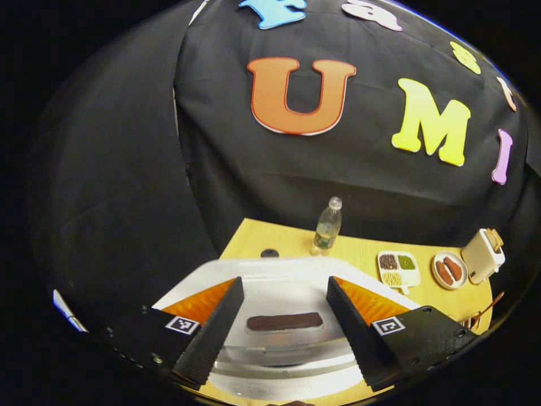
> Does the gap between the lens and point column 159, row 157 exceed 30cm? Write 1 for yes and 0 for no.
1
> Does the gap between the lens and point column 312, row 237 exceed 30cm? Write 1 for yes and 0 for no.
1
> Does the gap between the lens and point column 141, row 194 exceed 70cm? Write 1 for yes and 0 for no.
0
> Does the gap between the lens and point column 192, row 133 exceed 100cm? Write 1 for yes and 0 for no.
0
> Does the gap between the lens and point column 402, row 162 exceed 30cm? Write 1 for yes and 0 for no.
1
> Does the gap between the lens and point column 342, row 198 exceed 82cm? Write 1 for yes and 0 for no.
0
